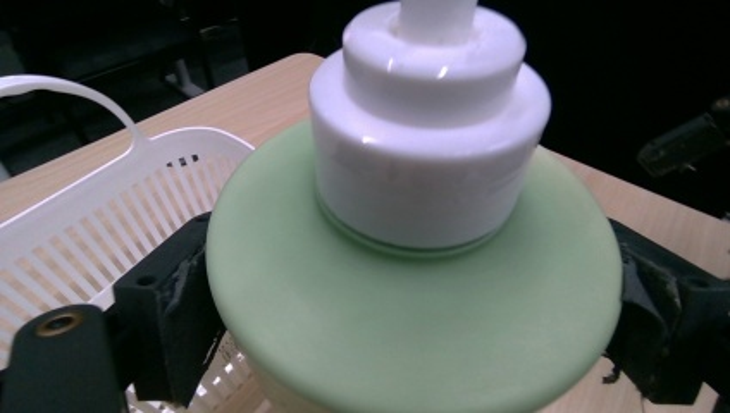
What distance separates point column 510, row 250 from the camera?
2.5 inches
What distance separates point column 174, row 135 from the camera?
8.8 inches
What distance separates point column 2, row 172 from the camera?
47.4 inches
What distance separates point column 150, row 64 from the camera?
40.4 inches
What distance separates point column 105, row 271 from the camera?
9.9 inches
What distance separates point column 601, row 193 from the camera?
13.8 inches
